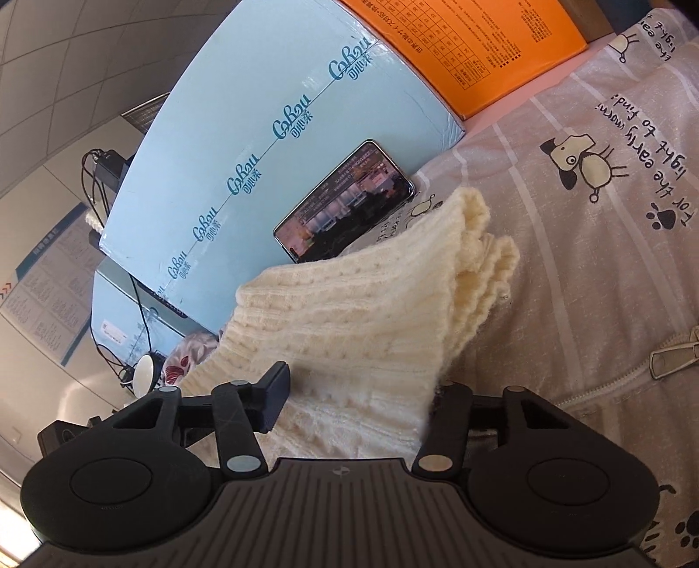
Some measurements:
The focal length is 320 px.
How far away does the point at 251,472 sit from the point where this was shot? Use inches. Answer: 2 inches.
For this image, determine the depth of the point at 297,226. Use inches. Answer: 14 inches.
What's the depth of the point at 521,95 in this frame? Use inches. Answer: 10 inches.
